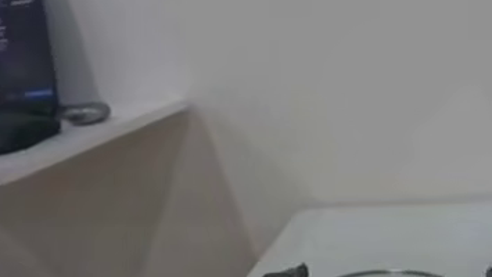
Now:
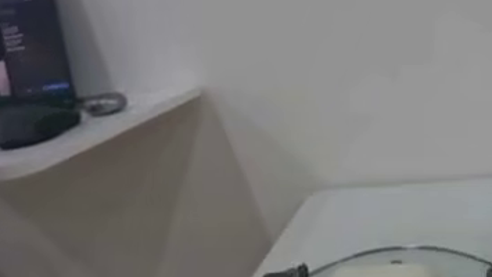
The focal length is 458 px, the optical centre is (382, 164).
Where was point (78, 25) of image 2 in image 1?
[66, 32]
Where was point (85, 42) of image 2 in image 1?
[72, 49]
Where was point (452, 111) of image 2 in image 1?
[443, 132]
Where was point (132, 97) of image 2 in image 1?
[116, 107]
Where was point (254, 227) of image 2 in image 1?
[238, 244]
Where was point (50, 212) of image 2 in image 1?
[28, 222]
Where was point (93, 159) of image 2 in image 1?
[75, 169]
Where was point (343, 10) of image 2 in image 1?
[335, 27]
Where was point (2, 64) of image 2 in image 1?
out of view
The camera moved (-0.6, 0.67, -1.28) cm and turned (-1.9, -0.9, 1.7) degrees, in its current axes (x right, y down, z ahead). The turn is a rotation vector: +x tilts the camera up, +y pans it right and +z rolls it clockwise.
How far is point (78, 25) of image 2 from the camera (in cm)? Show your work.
Same point in image 1: (66, 32)
Lens distortion: small
With the camera's turn undone = (66, 32) rotated by (1.9, 0.9, -1.7) degrees = (70, 26)
Disparity in x = 70 − 78 = -8 px, too small to triangulate
Depth by eye ≈ 81.0 cm
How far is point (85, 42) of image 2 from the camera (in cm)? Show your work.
Same point in image 1: (72, 49)
Lens distortion: small
With the camera's turn undone = (72, 49) rotated by (1.9, 0.9, -1.7) degrees = (76, 43)
Disparity in x = 76 − 85 = -9 px, too small to triangulate
Depth by eye ≈ 81.8 cm
